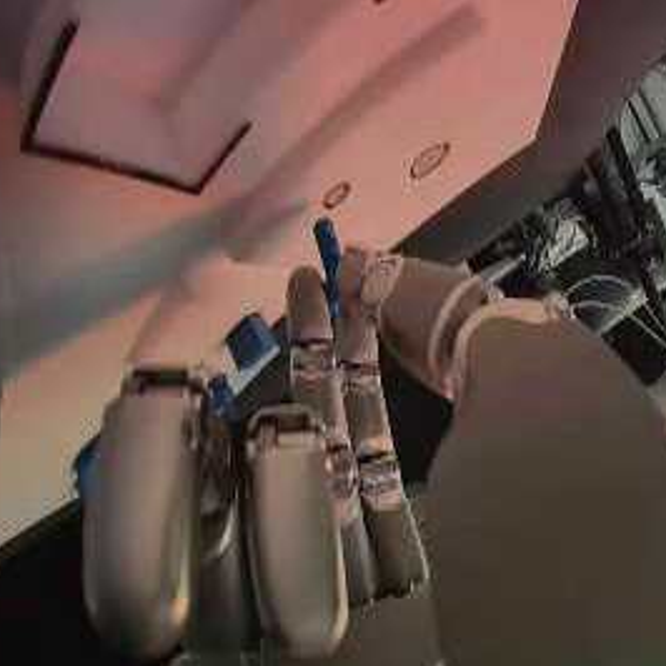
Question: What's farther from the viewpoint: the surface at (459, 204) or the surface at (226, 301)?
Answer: the surface at (459, 204)

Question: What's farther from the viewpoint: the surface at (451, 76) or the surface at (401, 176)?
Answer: the surface at (401, 176)

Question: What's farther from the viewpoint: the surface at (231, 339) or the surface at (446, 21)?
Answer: the surface at (231, 339)

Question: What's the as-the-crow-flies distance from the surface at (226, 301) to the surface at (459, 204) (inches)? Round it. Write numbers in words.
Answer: eight inches

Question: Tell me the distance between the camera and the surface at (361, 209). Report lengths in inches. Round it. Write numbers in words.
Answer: seven inches

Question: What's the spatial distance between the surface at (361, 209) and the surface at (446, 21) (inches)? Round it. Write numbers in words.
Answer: three inches

